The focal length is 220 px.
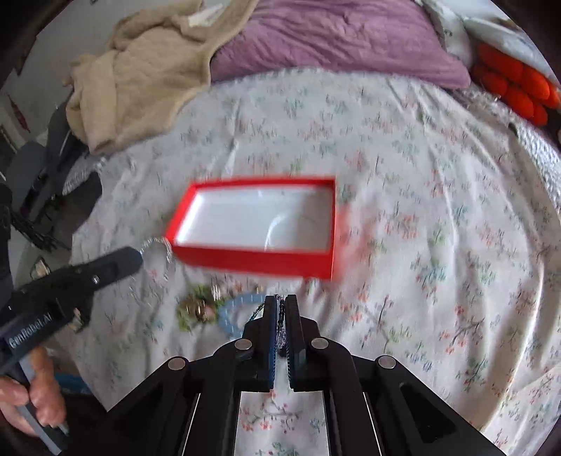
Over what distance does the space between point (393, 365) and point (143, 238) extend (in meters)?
0.356

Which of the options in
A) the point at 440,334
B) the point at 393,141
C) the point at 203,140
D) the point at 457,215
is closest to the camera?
the point at 440,334

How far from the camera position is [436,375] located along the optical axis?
0.143 meters

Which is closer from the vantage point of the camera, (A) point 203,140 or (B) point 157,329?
(B) point 157,329

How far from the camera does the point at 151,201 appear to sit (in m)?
0.334

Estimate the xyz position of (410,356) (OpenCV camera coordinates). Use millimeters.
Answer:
(125, 106, 162)

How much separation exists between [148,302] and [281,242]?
0.642 feet

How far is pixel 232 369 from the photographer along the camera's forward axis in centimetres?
6.5

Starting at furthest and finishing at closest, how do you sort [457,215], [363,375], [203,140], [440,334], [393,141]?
[203,140]
[393,141]
[457,215]
[440,334]
[363,375]

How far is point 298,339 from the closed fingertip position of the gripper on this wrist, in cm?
4.6

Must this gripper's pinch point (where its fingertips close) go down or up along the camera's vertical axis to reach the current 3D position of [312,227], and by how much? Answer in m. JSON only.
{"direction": "up", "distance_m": 0.056}

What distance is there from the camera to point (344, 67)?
1.370ft

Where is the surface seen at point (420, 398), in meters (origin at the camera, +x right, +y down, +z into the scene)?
(0.046, 0.050, 0.046)

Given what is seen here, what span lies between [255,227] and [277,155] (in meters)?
0.156

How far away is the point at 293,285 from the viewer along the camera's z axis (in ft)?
0.741

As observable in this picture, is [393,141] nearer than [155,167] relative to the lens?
Yes

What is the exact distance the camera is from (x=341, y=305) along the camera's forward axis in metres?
0.202

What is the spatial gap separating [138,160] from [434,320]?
670mm

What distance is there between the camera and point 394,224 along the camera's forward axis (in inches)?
9.11

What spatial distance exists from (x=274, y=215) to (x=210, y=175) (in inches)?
6.55

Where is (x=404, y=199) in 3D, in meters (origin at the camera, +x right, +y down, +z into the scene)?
(0.161, -0.062, 0.245)

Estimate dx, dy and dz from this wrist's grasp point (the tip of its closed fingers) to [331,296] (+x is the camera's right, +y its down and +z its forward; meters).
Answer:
(0.049, 0.014, 0.080)

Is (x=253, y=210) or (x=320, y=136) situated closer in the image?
(x=253, y=210)

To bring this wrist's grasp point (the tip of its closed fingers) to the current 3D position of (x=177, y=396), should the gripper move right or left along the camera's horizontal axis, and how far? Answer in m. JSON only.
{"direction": "left", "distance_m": 0.033}

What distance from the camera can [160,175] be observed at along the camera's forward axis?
36.4 cm

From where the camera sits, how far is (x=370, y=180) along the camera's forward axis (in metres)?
0.265

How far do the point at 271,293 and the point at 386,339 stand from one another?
128mm
